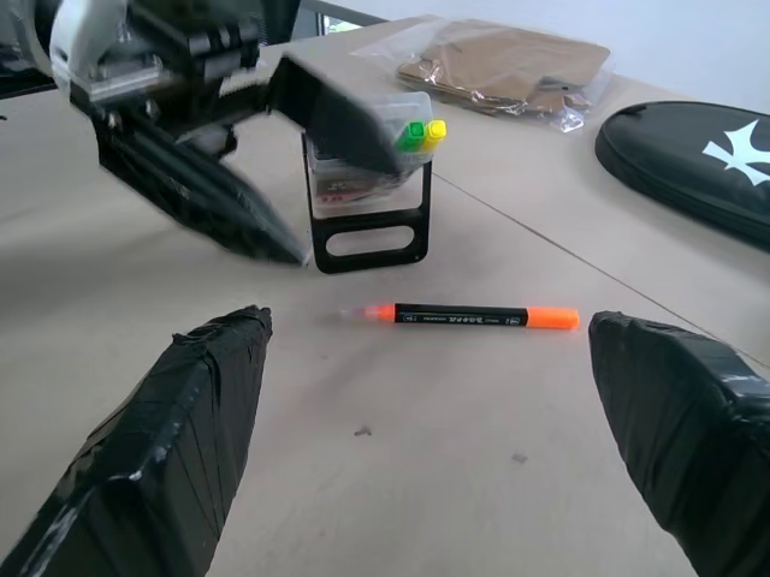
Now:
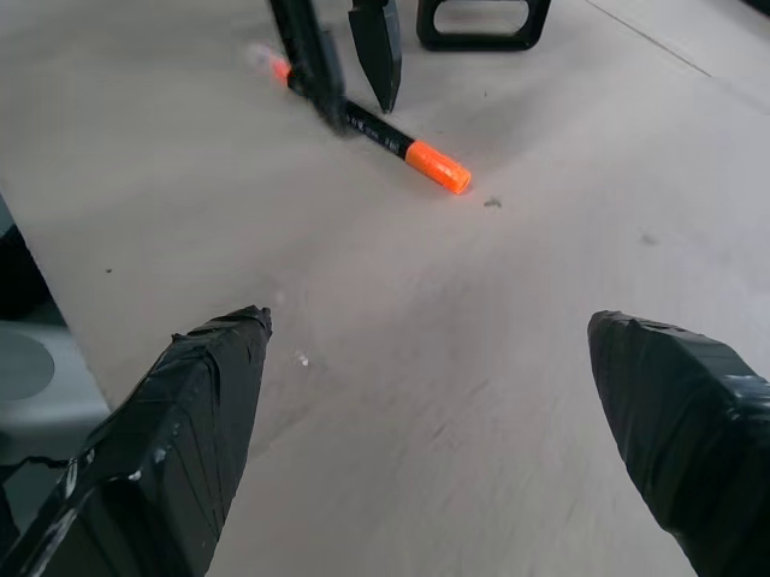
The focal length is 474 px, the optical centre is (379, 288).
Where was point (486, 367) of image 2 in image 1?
out of view
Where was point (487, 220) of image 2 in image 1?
[353, 453]
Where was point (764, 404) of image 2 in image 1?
on the gripper
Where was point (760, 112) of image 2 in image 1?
[641, 303]
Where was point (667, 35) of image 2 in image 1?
[556, 230]
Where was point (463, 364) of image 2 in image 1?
out of view
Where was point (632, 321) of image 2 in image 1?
on the gripper
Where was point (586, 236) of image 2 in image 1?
[450, 464]
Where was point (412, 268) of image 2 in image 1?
[268, 516]
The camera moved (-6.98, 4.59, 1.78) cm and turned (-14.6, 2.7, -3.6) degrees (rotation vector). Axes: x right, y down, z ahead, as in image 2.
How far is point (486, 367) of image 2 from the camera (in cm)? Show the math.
In image 1: out of view, so can't triangulate
Depth ≈ 16.2 cm
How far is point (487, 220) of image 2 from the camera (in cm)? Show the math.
In image 1: (353, 453)
Lens distortion: small
Without the rotation = (353, 453) rotated by (14.6, -2.7, 3.6) degrees = (326, 324)
Shift in x = 326 - 487 = -161 px
Pixels from centre = 326 - 379 = -53 px
Depth = (focal length · move right - pixels from centre · move ahead) / shift = (474 · (-6.98) - (-53) · 1.78) / (-161) = (-3308.52 - (-94.34)) / (-161) = -3214.18 / (-161) = 20.0 cm
